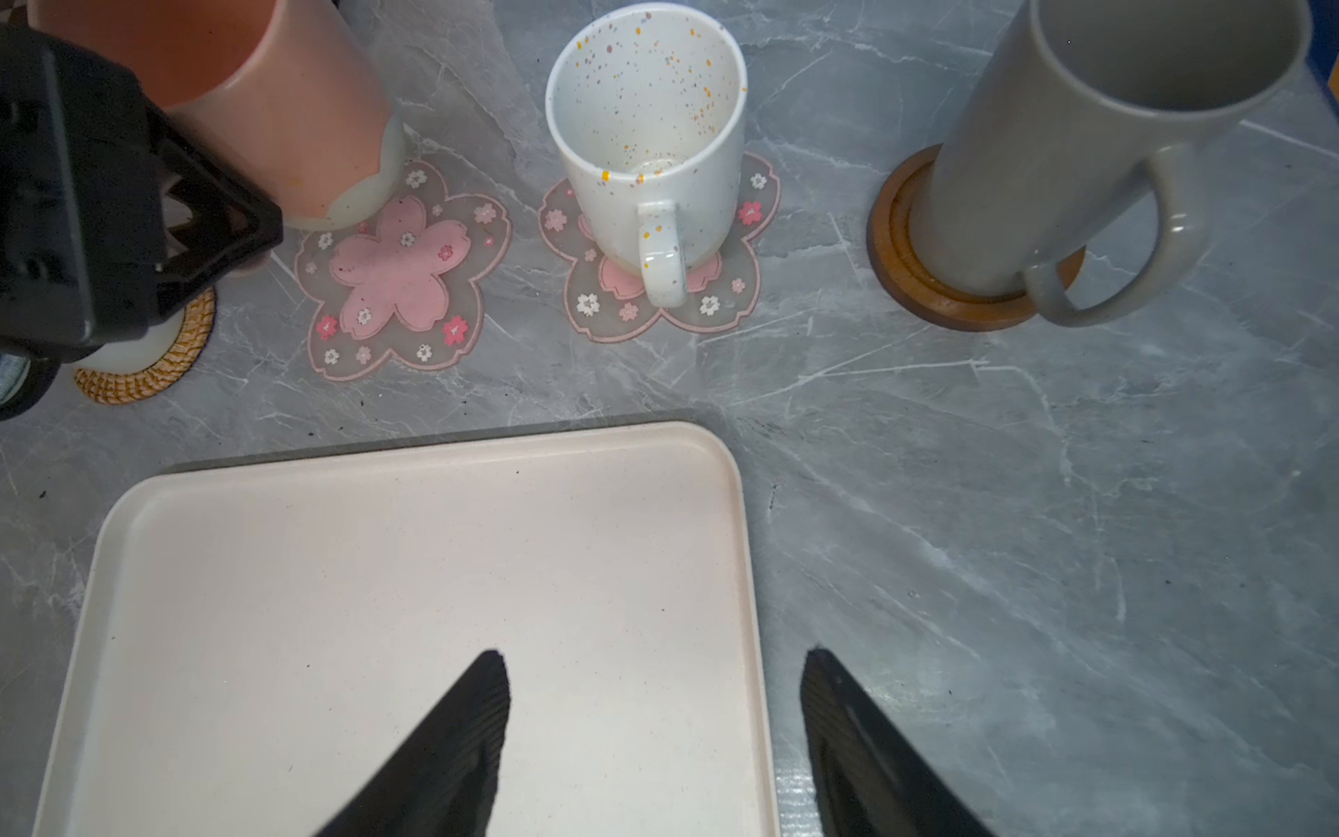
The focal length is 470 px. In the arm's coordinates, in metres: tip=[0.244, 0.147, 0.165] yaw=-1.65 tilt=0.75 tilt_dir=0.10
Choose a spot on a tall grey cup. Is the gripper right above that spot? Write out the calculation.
Tall grey cup: pixel (1072, 144)
Going straight down, the gripper lands at: (697, 595)
Gap right in the image ≈ 0.142 m
Gap up in the image ≈ 0.149 m
Image right, in the arm's axes = (cos(yaw), sin(yaw)) = (cos(-1.65), sin(-1.65)) = (-0.079, -0.997)
Image up, in the arm's axes = (-sin(yaw), cos(yaw)) = (0.997, -0.079)
Move = gap right × image right + gap up × image up = 0.142 × (-0.079, -0.997) + 0.149 × (0.997, -0.079) = (0.137, -0.153) m
New position = tip + move = (0.244, 0.147) + (0.137, -0.153) = (0.381, -0.006) m
Distance to move = √(0.137² + (-0.153)²) = 0.205 m
Lined up (within 0.02 m)? 0.205 ≥ 0.02, so no
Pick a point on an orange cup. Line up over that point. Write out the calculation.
Orange cup: pixel (276, 123)
Going straight down, the gripper lands at: (697, 595)
Gap right in the image ≈ -0.139 m
Gap up in the image ≈ 0.162 m
Image right, in the arm's axes = (cos(yaw), sin(yaw)) = (cos(-1.65), sin(-1.65)) = (-0.079, -0.997)
Image up, in the arm's axes = (-sin(yaw), cos(yaw)) = (0.997, -0.079)
Move = gap right × image right + gap up × image up = -0.139 × (-0.079, -0.997) + 0.162 × (0.997, -0.079) = (0.172, 0.126) m
New position = tip + move = (0.244, 0.147) + (0.172, 0.126) = (0.416, 0.273) m
Distance to move = √(0.172² + 0.126²) = 0.213 m
Lined up before the move (within 0.02 m)? 0.213 ≥ 0.02, so no
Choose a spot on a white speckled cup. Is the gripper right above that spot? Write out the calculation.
White speckled cup: pixel (644, 144)
Going straight down, the gripper lands at: (697, 595)
Gap right in the image ≈ -0.023 m
Gap up in the image ≈ 0.241 m
Image right, in the arm's axes = (cos(yaw), sin(yaw)) = (cos(-1.65), sin(-1.65)) = (-0.079, -0.997)
Image up, in the arm's axes = (-sin(yaw), cos(yaw)) = (0.997, -0.079)
Move = gap right × image right + gap up × image up = -0.023 × (-0.079, -0.997) + 0.241 × (0.997, -0.079) = (0.242, 0.004) m
New position = tip + move = (0.244, 0.147) + (0.242, 0.004) = (0.486, 0.151) m
Distance to move = √(0.242² + 0.004²) = 0.242 m
Lined up (within 0.02 m)? 0.242 ≥ 0.02, so no
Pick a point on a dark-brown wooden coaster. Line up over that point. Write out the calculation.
Dark-brown wooden coaster: pixel (934, 290)
Going straight down, the gripper lands at: (697, 595)
Gap right in the image ≈ 0.133 m
Gap up in the image ≈ 0.147 m
Image right, in the arm's axes = (cos(yaw), sin(yaw)) = (cos(-1.65), sin(-1.65)) = (-0.079, -0.997)
Image up, in the arm's axes = (-sin(yaw), cos(yaw)) = (0.997, -0.079)
Move = gap right × image right + gap up × image up = 0.133 × (-0.079, -0.997) + 0.147 × (0.997, -0.079) = (0.136, -0.144) m
New position = tip + move = (0.244, 0.147) + (0.136, -0.144) = (0.380, 0.003) m
Distance to move = √(0.136² + (-0.144)²) = 0.198 m
Lined up before the move (within 0.02 m)? 0.198 ≥ 0.02, so no
